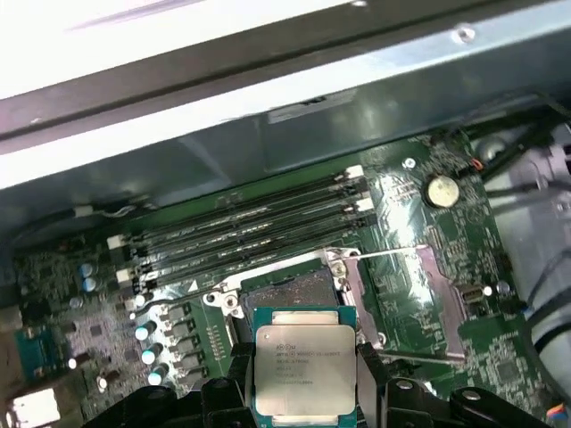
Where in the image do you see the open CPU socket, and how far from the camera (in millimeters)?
[285, 298], 221 millimeters

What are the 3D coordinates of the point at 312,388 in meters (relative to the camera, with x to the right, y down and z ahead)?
(0.012, 0.072, 0.148)

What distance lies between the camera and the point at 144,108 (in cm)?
7.7

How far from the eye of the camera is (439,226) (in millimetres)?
229

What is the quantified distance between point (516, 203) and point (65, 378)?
1.021 ft

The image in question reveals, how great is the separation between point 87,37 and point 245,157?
9.1cm

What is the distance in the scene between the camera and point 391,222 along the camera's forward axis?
8.98 inches

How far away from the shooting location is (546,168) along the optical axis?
248mm

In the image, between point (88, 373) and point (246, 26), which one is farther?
point (88, 373)

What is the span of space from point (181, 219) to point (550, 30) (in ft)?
0.638

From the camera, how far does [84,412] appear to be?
0.218 m

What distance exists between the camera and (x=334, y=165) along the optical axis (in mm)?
227

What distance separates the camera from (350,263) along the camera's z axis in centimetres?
22.1

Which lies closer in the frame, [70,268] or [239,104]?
[239,104]

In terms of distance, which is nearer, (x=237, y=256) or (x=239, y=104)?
(x=239, y=104)

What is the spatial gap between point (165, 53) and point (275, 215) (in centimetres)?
15.3

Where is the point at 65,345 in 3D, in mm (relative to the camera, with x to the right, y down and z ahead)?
(-137, 80, 220)

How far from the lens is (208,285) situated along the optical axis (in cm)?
22.3

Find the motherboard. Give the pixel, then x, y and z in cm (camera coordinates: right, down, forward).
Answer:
[419, 294], at (8.7, 5.0, 22.7)
